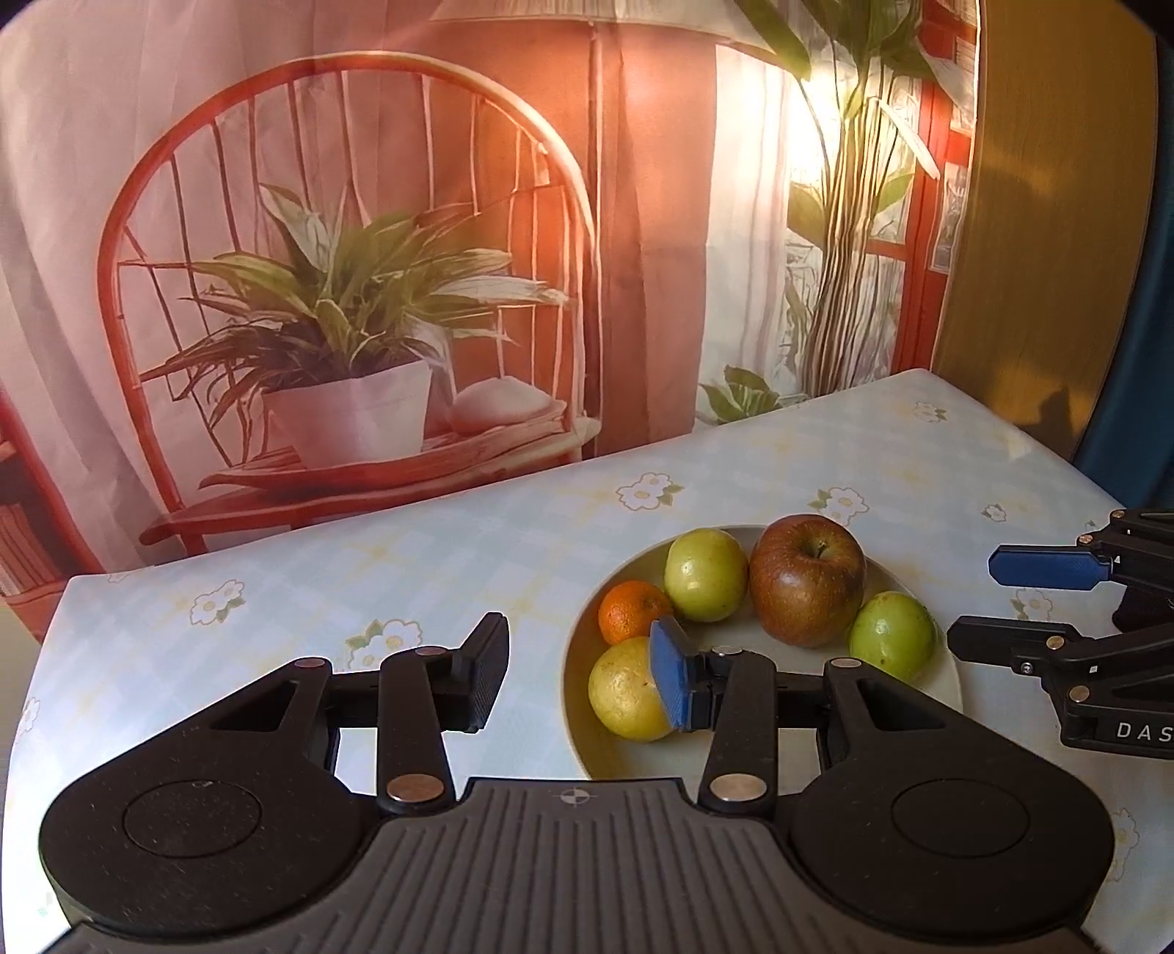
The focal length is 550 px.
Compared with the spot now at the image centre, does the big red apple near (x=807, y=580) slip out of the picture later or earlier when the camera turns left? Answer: Earlier.
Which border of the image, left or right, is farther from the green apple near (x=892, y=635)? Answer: Left.
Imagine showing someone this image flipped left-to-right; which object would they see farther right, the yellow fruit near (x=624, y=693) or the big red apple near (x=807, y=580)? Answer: The yellow fruit.
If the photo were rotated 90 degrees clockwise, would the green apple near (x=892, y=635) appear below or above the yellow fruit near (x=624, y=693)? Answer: Below.
